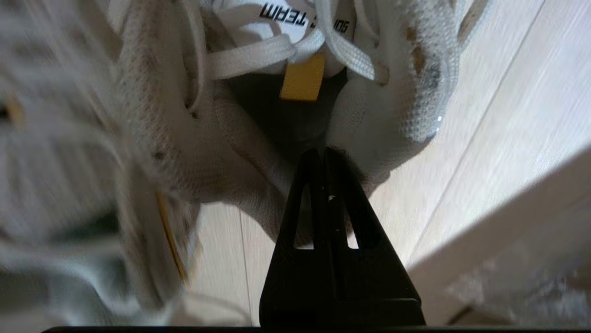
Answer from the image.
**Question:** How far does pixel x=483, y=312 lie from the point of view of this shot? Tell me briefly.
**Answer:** The image puts pixel x=483, y=312 at a depth of 0.460 meters.

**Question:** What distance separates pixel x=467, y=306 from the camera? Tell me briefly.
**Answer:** The image puts pixel x=467, y=306 at a depth of 0.449 meters.

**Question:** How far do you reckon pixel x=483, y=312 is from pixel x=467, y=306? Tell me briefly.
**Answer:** The distance separating pixel x=483, y=312 and pixel x=467, y=306 is roughly 0.036 meters.

